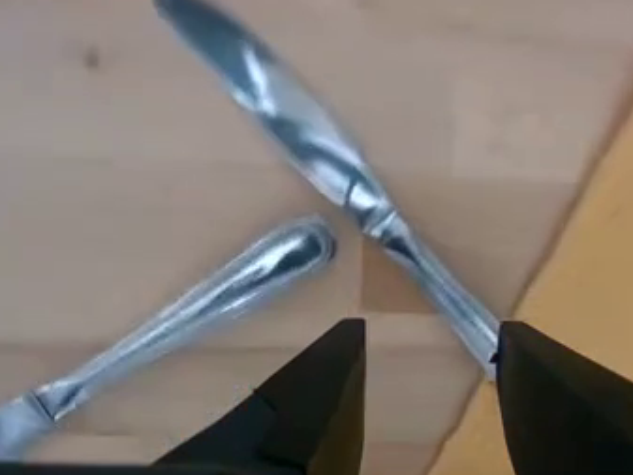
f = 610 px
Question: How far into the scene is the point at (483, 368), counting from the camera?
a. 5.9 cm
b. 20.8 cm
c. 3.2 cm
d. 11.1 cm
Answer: b. 20.8 cm

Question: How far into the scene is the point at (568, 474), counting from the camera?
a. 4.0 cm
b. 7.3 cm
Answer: b. 7.3 cm

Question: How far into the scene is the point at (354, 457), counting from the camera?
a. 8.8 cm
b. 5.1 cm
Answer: a. 8.8 cm

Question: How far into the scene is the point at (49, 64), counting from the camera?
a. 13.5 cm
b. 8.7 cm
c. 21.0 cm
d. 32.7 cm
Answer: c. 21.0 cm

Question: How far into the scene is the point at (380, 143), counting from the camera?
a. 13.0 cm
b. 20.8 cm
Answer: b. 20.8 cm

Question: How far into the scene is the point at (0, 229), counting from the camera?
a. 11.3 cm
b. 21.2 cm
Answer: b. 21.2 cm

